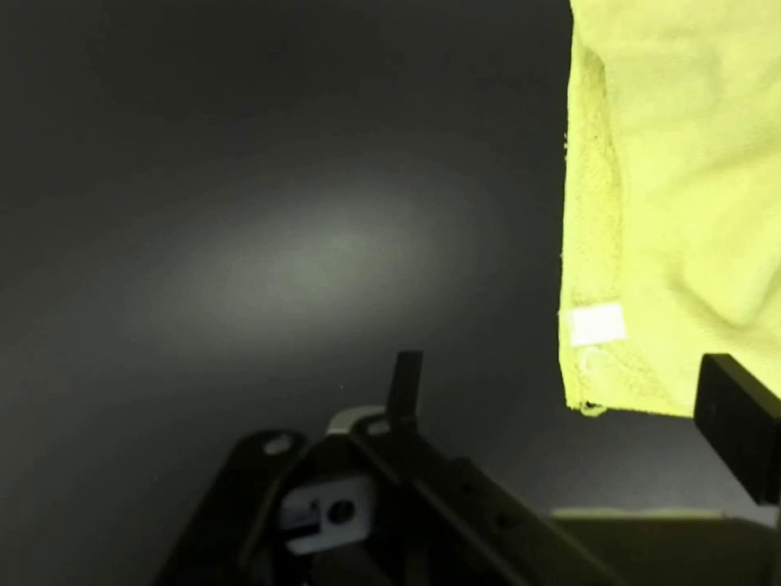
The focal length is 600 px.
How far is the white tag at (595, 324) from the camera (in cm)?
30.0
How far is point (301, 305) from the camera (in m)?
0.369
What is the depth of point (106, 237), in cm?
37.5
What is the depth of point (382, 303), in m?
0.357
